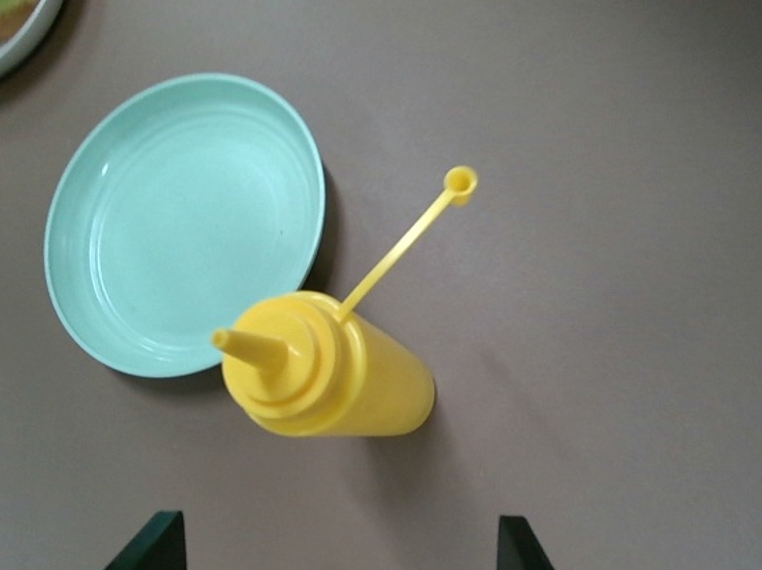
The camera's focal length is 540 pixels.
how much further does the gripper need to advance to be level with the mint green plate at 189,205 About 20.9 cm, forward only.
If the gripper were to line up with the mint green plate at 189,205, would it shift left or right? Left for the mint green plate at 189,205.
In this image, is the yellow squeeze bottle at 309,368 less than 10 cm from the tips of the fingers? yep
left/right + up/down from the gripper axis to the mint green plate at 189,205 You'd move 11.5 cm to the left and 12.2 cm up.
